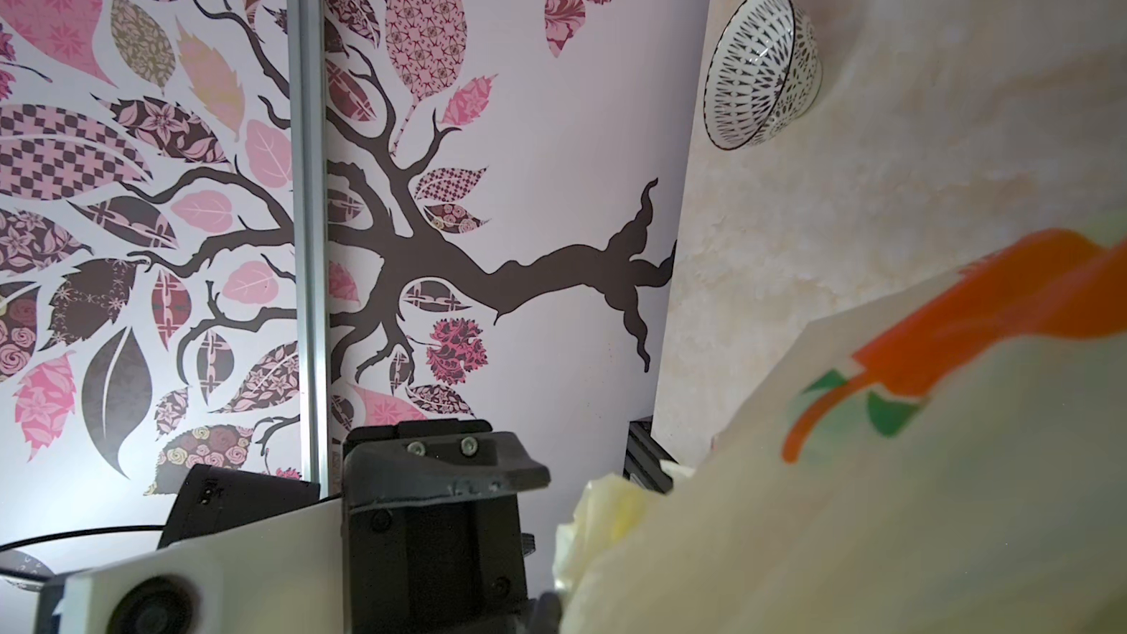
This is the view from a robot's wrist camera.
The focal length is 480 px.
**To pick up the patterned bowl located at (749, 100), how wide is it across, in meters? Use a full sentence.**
A gripper closing on the patterned bowl located at (749, 100) needs an opening of about 0.112 m.

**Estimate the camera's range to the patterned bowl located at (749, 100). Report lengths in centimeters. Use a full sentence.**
The z-distance from the camera to the patterned bowl located at (749, 100) is 44.8 cm.

